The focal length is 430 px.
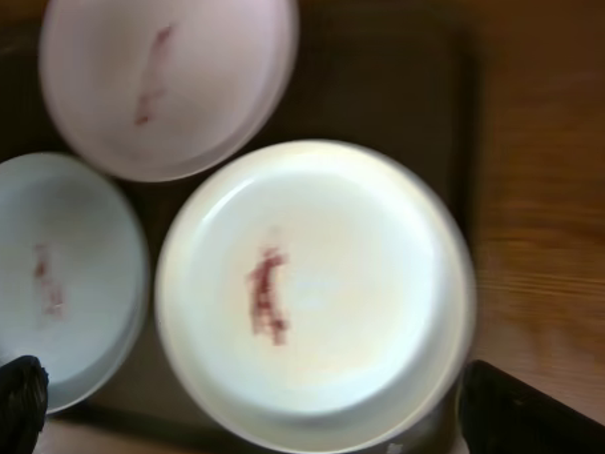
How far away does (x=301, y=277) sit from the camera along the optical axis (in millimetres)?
284

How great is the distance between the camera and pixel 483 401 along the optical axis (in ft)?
0.297

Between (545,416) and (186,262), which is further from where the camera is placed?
(186,262)

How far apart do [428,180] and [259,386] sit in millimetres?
170

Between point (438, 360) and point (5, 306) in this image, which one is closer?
point (438, 360)

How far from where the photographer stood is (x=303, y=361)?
0.277 m

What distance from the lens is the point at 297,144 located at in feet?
0.901

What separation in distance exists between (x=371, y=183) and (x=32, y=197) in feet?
0.854

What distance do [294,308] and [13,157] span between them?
261mm

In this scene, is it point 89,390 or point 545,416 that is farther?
point 89,390

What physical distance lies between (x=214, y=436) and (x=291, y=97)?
0.234m

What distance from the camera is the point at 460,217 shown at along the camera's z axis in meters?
0.277

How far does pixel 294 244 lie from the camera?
288mm

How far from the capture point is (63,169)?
31.0 centimetres

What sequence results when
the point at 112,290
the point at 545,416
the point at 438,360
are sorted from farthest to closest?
1. the point at 112,290
2. the point at 438,360
3. the point at 545,416

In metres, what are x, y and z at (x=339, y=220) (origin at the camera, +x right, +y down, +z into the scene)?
(0.023, -0.004, 0.285)

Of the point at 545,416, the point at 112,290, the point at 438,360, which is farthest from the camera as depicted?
the point at 112,290

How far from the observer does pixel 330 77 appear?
0.301 metres

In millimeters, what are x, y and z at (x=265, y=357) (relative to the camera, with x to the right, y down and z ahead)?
(-25, 85, 281)

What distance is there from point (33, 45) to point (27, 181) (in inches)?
4.88

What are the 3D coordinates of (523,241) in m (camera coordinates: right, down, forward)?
(0.130, 0.009, 0.273)

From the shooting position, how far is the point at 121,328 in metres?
0.296

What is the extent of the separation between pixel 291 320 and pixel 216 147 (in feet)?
0.419
